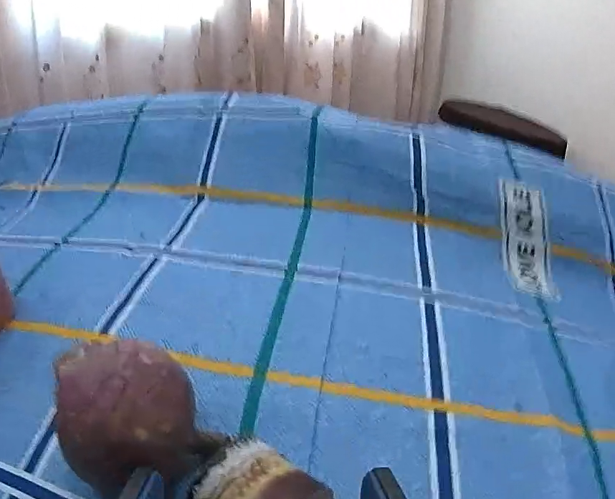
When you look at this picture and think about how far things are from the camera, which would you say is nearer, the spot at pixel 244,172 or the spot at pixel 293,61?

spot at pixel 244,172

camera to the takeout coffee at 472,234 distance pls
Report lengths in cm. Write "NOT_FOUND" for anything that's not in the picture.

NOT_FOUND

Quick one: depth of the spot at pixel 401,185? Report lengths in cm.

30.2

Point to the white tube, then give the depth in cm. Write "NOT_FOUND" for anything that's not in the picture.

NOT_FOUND

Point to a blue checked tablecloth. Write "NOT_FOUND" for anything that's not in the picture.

363,314

